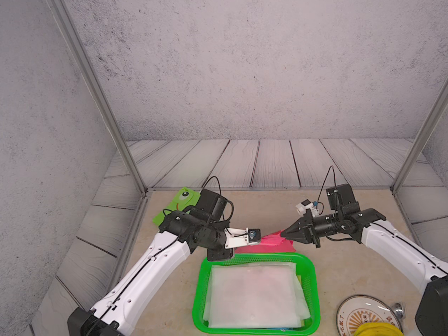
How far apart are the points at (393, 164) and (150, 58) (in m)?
1.04
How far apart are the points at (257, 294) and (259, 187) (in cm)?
56.4
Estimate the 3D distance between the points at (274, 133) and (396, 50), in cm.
47.3
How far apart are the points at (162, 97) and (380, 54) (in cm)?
73.6
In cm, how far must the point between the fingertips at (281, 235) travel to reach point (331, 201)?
17.3
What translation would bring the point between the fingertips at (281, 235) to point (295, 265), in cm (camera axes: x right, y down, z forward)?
6.1, 11.4, 12.2
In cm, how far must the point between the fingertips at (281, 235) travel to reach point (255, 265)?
18.7
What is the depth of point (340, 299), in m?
0.89
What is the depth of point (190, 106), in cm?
97.4
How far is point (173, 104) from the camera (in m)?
0.97
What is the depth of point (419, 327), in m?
0.50
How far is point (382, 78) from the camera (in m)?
0.90
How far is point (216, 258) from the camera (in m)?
0.68
